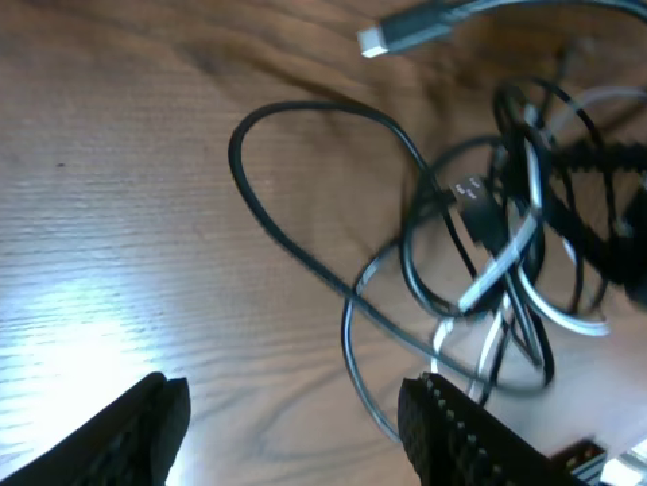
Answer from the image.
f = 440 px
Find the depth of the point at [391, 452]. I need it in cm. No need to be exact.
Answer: approximately 36 centimeters
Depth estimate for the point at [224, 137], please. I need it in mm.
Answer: approximately 217 millimeters
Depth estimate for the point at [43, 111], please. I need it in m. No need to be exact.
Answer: approximately 0.17 meters
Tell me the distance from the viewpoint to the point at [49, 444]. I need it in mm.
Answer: approximately 211 millimeters
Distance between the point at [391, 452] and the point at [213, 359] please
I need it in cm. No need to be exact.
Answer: approximately 19 centimeters
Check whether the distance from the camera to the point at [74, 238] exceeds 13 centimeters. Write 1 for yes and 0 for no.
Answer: 1
